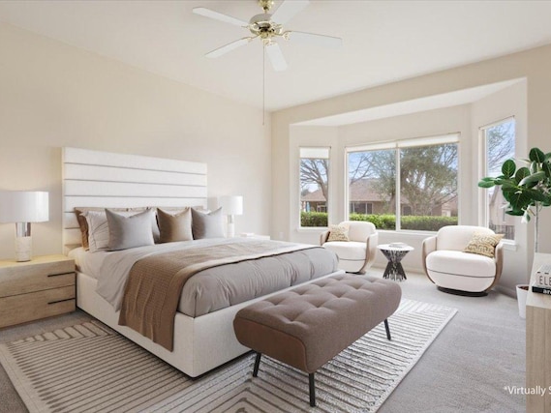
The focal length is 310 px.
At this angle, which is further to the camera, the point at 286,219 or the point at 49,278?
the point at 286,219

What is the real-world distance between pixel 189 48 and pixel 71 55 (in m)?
1.35

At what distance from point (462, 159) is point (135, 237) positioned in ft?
15.8

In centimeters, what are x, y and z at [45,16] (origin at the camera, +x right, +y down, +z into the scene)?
(-224, -185, 303)

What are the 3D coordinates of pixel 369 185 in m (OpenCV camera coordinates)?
(1.80, -0.41, 5.92)

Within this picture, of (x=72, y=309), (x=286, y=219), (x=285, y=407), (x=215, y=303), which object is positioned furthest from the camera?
(x=286, y=219)

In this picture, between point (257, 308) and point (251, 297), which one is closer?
point (257, 308)

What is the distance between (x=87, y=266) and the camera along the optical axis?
3.08m

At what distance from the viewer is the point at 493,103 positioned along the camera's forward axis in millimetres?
4296

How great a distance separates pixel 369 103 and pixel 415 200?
187 centimetres

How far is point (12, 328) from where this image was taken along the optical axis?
2850 mm

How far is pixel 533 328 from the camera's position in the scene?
1142 mm

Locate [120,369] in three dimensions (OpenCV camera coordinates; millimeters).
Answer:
(-1063, 1122, 2128)

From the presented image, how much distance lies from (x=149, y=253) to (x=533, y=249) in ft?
13.8

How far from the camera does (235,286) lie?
2.21 meters

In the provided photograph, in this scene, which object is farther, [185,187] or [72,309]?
[185,187]

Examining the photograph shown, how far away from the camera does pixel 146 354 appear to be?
235cm

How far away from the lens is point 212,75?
4.41 meters

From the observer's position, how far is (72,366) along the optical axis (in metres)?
2.18

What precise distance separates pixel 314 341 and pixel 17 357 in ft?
7.38

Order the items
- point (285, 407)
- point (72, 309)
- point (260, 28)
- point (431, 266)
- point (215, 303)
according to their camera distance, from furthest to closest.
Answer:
point (431, 266) → point (72, 309) → point (260, 28) → point (215, 303) → point (285, 407)

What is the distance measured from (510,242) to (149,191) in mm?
4890

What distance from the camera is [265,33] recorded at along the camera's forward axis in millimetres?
2680
